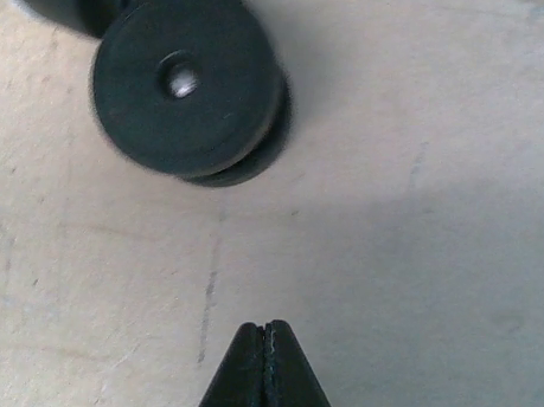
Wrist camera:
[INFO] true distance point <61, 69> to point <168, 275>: 3.9 inches.
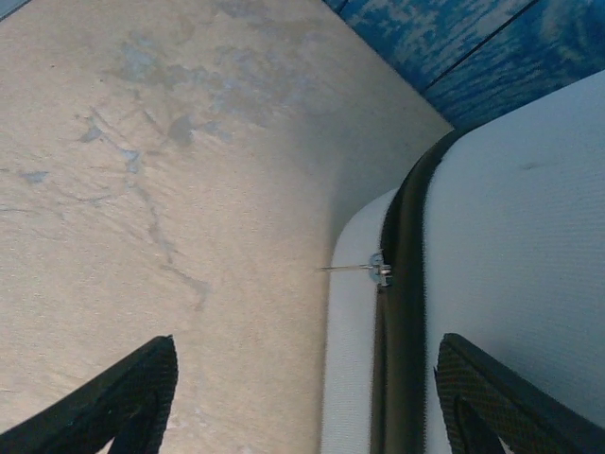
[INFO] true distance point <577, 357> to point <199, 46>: 9.9 inches.
